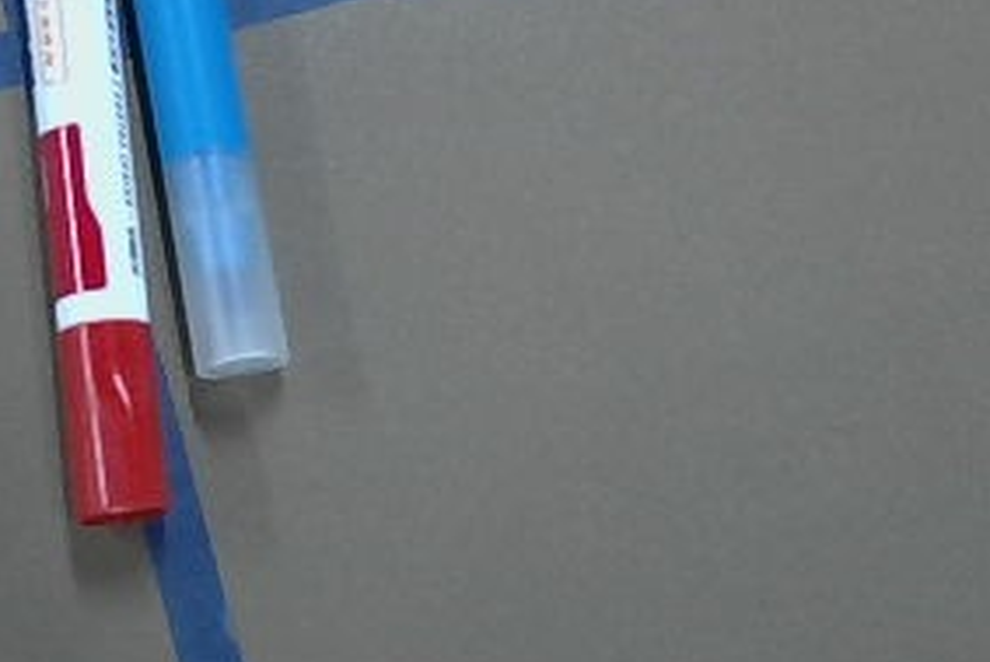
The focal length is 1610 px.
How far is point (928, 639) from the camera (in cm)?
26.3
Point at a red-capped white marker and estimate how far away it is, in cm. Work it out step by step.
Location: (99, 278)
Endpoints: (34, 106), (125, 97)
Apparent span = sqrt((125 - 34)^2 + (106 - 97)^2) = 91 px
Physical span: about 1.5 cm
Depth = focal length * physical span / apparent span = 1610 * 1.5 / 91 = 26.5 cm
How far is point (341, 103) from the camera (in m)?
0.278
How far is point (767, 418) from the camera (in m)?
0.269
